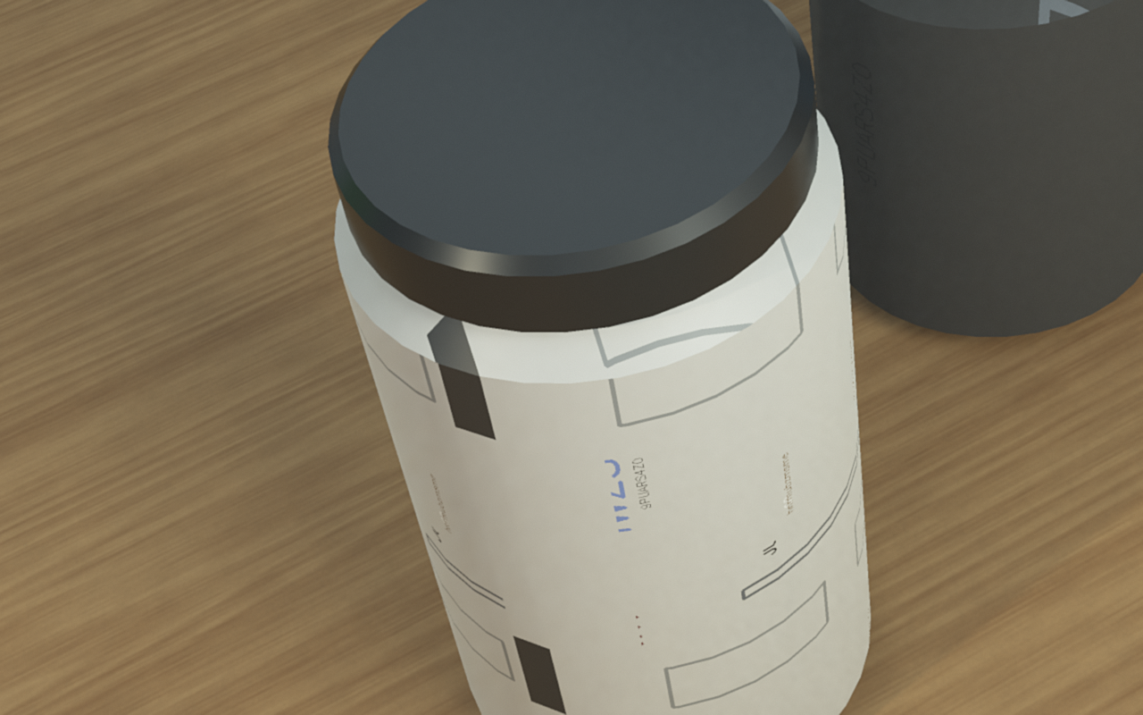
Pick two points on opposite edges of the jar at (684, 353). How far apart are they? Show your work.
Physical size ≈ 7.5 cm
Endpoints: (372, 374), (853, 343)
Apparent size = √((853 − 372)² + (374 − 343)²) = 482 px
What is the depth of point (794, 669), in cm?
35.7
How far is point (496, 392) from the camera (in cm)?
29.7
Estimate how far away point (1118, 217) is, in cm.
42.1
